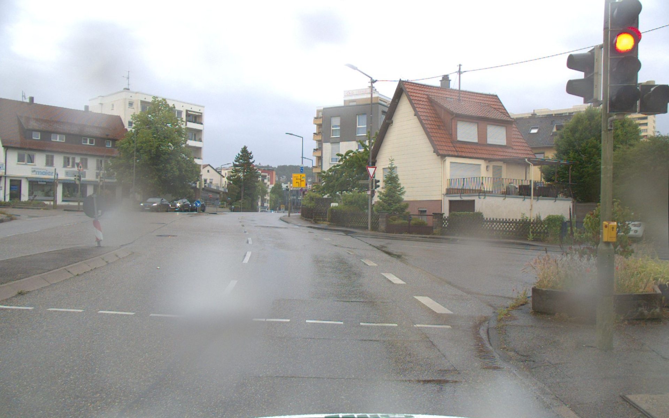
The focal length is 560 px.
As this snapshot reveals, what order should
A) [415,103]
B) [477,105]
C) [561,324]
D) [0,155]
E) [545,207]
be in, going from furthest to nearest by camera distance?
[0,155], [477,105], [415,103], [545,207], [561,324]

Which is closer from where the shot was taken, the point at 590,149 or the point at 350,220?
the point at 350,220

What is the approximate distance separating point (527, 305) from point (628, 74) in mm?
3812

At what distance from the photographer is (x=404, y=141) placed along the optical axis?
36.4 m

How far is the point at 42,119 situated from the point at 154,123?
49.7 feet

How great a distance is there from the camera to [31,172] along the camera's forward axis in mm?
69803

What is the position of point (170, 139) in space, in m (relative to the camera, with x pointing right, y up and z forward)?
(-21.68, 8.07, 71.82)

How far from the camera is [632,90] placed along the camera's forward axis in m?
5.55

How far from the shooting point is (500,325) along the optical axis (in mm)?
6977

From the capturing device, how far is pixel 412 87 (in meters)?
36.0

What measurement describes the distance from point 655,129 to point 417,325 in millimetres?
29021

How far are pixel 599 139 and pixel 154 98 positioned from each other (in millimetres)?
55967

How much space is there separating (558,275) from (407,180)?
28114 millimetres

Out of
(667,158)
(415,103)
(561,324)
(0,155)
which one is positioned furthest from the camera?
(0,155)

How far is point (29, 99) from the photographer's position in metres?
74.2

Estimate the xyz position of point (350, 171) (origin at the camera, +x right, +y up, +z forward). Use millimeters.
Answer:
(816, 2469, 42817)

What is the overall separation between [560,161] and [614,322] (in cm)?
3036

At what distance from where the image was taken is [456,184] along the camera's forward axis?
33.4m

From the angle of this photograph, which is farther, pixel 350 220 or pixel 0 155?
pixel 0 155

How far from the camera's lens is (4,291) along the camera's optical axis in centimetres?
824

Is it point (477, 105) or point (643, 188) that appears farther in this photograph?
point (477, 105)

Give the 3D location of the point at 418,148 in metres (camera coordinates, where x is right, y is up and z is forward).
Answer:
(4.89, 3.38, 35.05)

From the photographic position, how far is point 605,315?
230 inches
